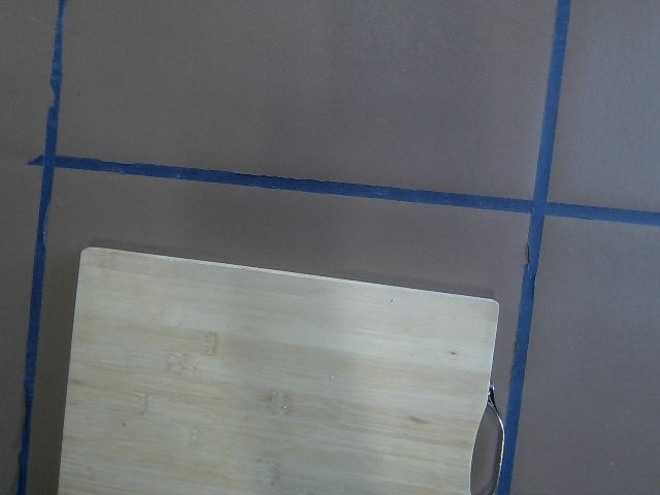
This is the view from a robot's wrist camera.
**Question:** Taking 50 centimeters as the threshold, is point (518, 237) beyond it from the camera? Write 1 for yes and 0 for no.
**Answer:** 0

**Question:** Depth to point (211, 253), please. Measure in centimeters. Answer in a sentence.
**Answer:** The z-distance from the camera to point (211, 253) is 39.6 centimeters.

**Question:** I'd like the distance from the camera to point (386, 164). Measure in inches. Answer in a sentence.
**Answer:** The z-distance from the camera to point (386, 164) is 15.1 inches.

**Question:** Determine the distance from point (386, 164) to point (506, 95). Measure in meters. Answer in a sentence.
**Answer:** The Euclidean distance from point (386, 164) to point (506, 95) measures 0.109 meters.

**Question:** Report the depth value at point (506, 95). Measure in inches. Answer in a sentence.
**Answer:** The estimated depth of point (506, 95) from the camera is 14.8 inches.

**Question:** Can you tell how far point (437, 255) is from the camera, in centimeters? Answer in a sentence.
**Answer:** From where the picture was taken, point (437, 255) is about 38.2 centimeters away.

